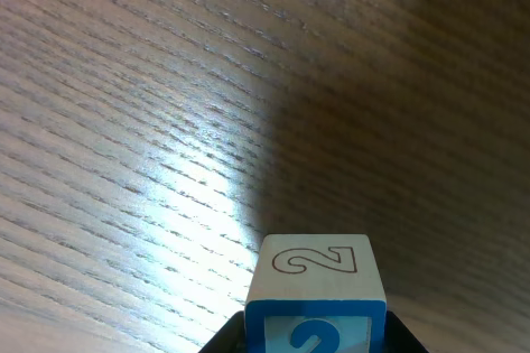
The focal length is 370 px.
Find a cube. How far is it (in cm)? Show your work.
Location: (316, 307)
Edges: (245, 318), (384, 318)
Apparent size = 384 - 245 = 139 px
True size ≈ 2.9 cm
Depth = focal length × true size / apparent size = 370 × 2.9 / 139 = 7.7 cm
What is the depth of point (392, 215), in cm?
10.2
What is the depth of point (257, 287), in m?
0.080
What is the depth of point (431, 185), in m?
0.099
